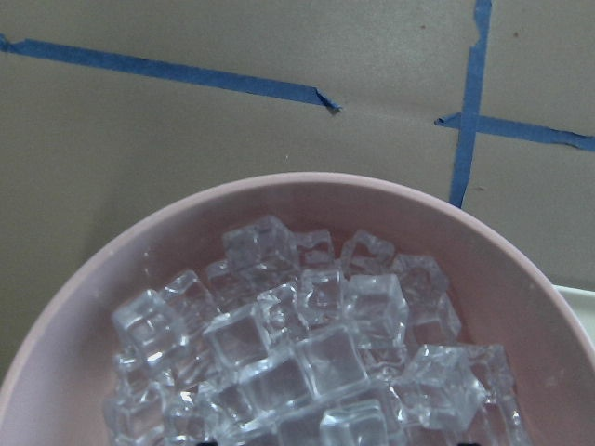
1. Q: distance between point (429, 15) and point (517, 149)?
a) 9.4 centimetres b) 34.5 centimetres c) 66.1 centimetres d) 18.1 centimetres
a
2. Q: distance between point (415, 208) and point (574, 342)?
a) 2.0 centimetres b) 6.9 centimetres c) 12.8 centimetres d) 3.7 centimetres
b
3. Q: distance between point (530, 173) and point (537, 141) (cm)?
1.9 centimetres
